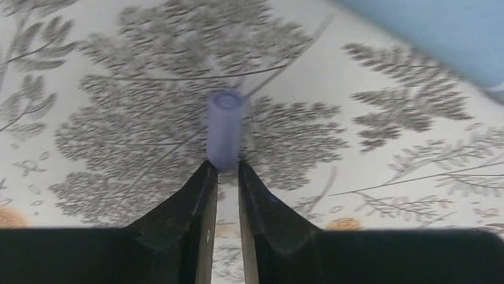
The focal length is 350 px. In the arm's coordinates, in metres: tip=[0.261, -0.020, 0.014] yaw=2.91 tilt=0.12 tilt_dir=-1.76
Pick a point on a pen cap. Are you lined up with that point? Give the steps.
Pen cap: at (226, 128)
Going straight down, the gripper lands at: (227, 168)
Error right in the picture ≈ -0.001 m
Error up in the picture ≈ 0.029 m
Picture right, in the arm's axes = (cos(yaw), sin(yaw)) = (cos(2.91), sin(2.91)) = (-0.973, 0.230)
Picture up, in the arm's axes = (-sin(yaw), cos(yaw)) = (-0.230, -0.973)
Move = error right × picture right + error up × picture up = -0.001 × (-0.973, 0.230) + 0.029 × (-0.230, -0.973) = (-0.006, -0.028) m
Goal = tip + move = (0.261, -0.020) + (-0.006, -0.028) = (0.255, -0.048) m
Distance to move = √((-0.006)² + (-0.028)²) = 0.029 m
Lined up (within 0.02 m)? 0.029 ≥ 0.02, so no
